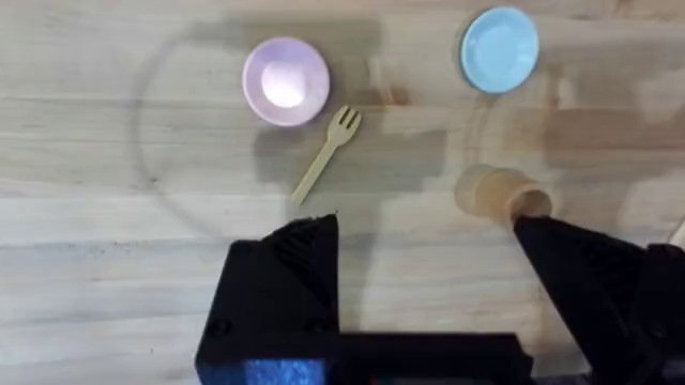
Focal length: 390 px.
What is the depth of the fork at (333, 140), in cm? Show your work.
True span ≈ 11.2 cm
Endpoints: (293, 200), (355, 108)
Span in the image = √((355 − 293)² + (200 − 108)²) = 111 px
Distance = focal length × true span ÷ span in the image = 390 × 11.2 ÷ 111 = 39.4 cm
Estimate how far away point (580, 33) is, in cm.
39.8
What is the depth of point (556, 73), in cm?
40.6
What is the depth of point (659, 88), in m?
0.43
